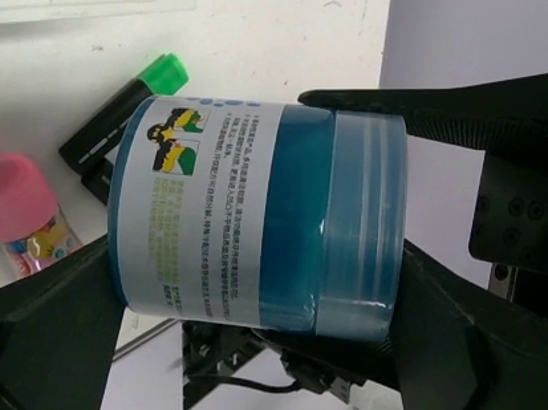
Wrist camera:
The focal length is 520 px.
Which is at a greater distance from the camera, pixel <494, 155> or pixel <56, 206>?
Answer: pixel <56, 206>
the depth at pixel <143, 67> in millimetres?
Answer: 362
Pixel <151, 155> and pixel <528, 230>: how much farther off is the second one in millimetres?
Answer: 43
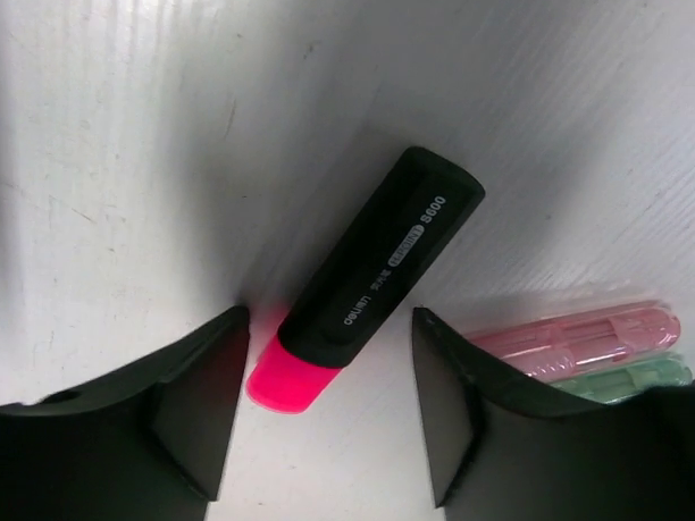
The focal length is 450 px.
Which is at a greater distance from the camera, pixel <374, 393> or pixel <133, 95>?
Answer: pixel <374, 393>
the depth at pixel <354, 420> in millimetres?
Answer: 198
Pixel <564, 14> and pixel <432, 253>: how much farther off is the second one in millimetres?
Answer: 28
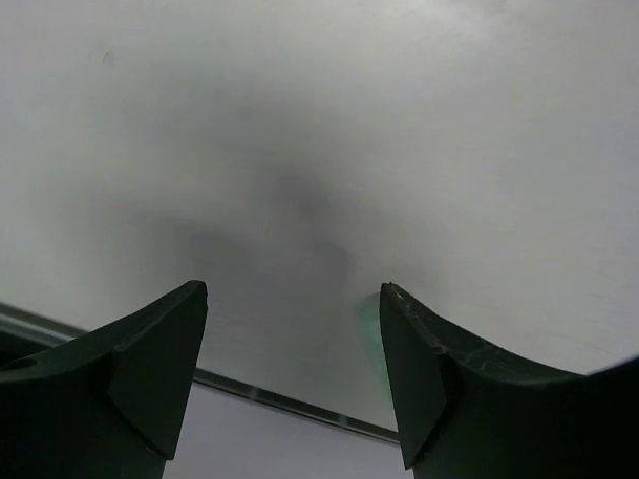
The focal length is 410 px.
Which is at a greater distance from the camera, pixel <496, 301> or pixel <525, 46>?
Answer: pixel <496, 301>
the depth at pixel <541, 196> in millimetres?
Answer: 180
